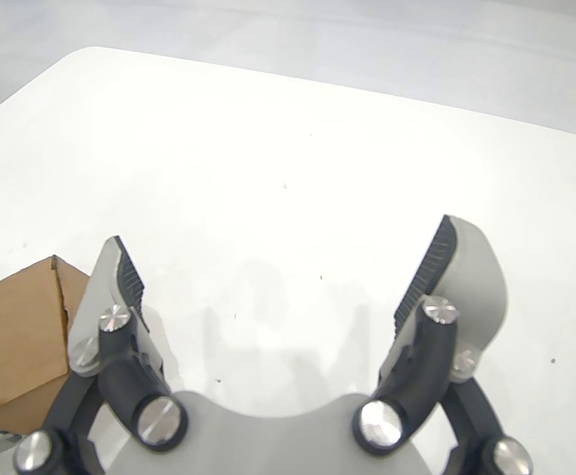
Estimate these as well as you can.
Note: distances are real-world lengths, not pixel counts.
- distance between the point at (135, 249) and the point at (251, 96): 0.256 metres
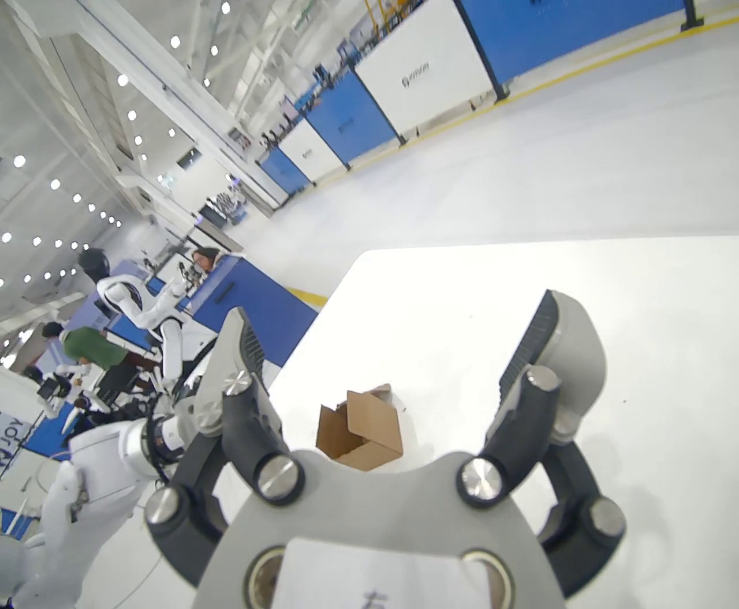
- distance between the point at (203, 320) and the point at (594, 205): 2.057 metres
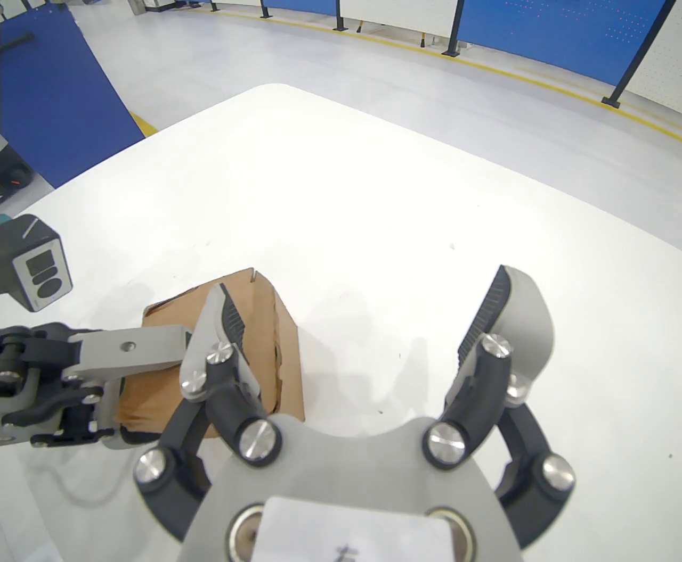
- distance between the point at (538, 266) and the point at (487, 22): 3.125 metres
